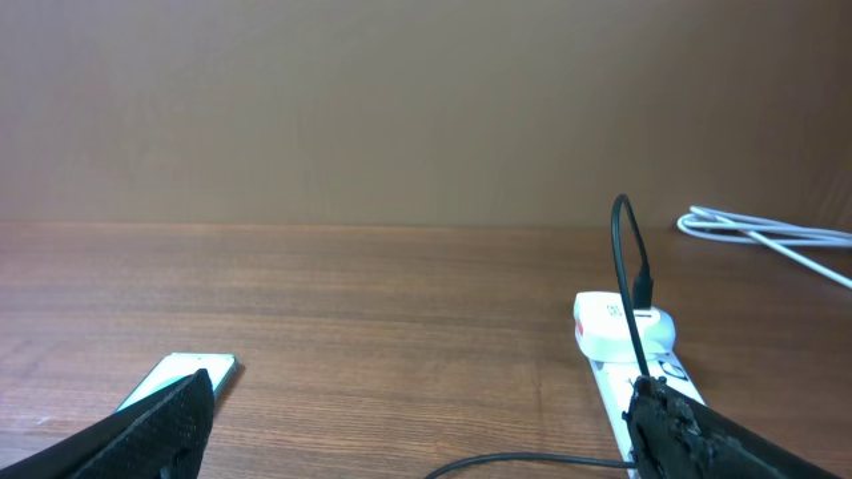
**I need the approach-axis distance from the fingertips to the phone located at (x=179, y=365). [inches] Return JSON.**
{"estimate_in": 8.6}

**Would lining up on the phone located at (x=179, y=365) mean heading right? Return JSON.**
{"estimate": false}

